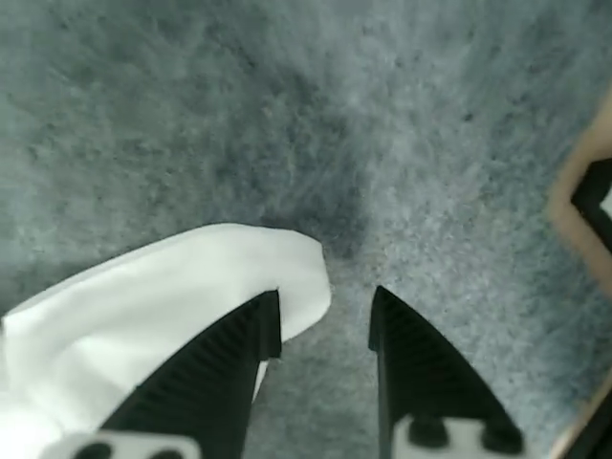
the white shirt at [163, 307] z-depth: 132 millimeters.
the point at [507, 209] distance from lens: 133 millimeters.
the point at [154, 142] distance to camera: 127 millimeters.
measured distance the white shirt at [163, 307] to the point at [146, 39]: 77 millimeters.
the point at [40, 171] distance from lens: 131 millimeters.
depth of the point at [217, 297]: 131 millimeters.
